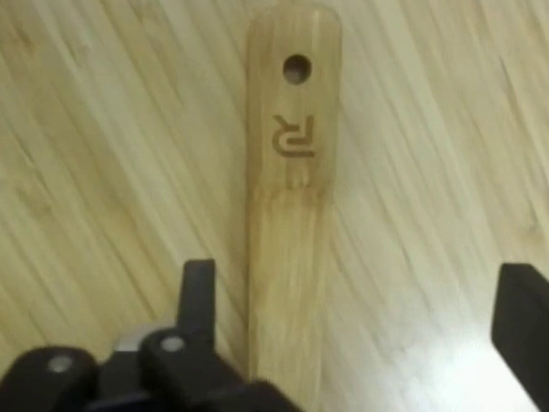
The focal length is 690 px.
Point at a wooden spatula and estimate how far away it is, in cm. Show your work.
Location: (293, 53)
Edge pixels: (247, 211), (331, 211)
Size in the image = 331 - 247 = 84 px
Real size ≈ 2.4 cm
Distance from the camera = focal length × real size / size in the image = 690 × 2.4 / 84 = 19.7 cm
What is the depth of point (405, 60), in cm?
20.1
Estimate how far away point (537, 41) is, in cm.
20.4
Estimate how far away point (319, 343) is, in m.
0.216
